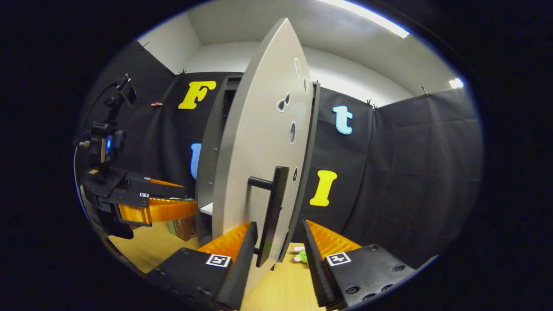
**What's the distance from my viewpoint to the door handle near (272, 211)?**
143 mm.

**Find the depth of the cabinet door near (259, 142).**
159 mm.

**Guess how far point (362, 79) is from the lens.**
968 mm.

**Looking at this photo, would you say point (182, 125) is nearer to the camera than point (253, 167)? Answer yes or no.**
No.

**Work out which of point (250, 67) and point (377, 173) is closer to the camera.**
Point (250, 67).

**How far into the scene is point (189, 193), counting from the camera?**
711 mm.

